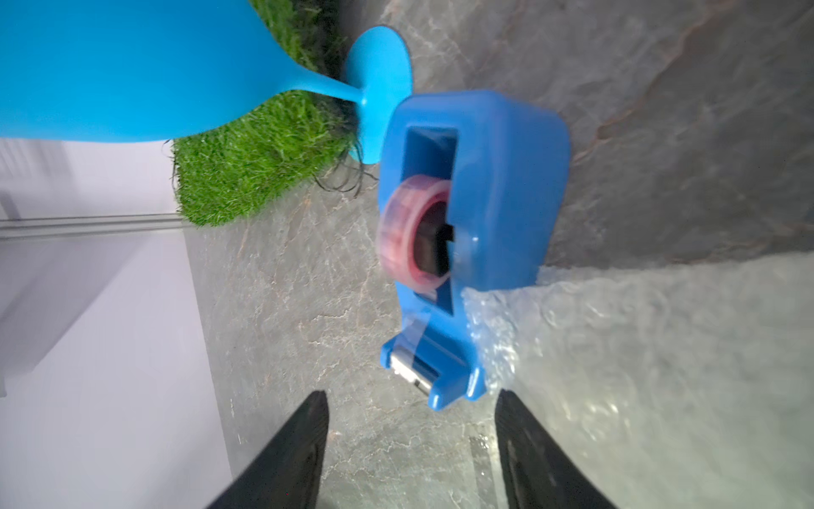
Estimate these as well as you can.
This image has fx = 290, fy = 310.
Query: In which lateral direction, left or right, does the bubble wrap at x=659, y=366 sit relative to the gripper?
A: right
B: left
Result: A: right
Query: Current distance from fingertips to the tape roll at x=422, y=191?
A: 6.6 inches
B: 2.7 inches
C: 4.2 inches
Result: B: 2.7 inches
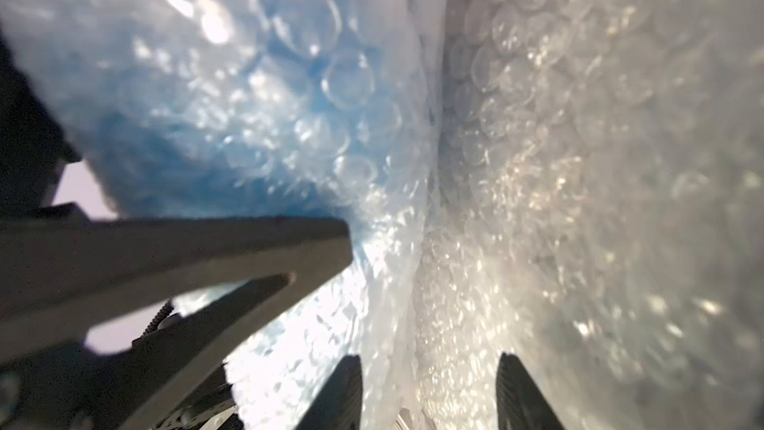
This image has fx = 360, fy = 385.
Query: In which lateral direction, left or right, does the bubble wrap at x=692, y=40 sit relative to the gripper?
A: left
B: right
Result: B: right
